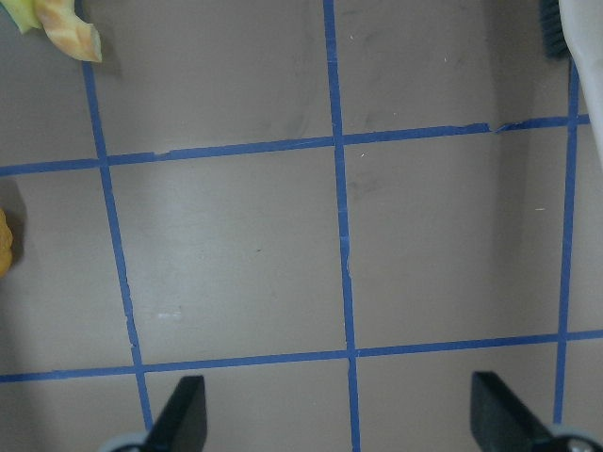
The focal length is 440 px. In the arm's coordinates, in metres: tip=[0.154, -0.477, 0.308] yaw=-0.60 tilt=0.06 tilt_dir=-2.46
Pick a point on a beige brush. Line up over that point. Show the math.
Beige brush: at (578, 27)
Spot straight below the gripper: (320, 236)
Gap right in the picture ≈ 0.223 m
Gap up in the picture ≈ 0.190 m
Picture right, in the arm's axes = (cos(yaw), sin(yaw)) = (cos(-0.60), sin(-0.60)) = (0.825, -0.565)
Picture up, in the arm's axes = (-sin(yaw), cos(yaw)) = (0.565, 0.825)
Move = gap right × picture right + gap up × picture up = 0.223 × (0.825, -0.565) + 0.190 × (0.565, 0.825) = (0.291, 0.031) m
Target = tip + move = (0.154, -0.477) + (0.291, 0.031) = (0.445, -0.446) m
Length of the move = √(0.291² + 0.031²) = 0.293 m
Lined up to begin with (within 0.02 m)? 0.293 ≥ 0.02, so no
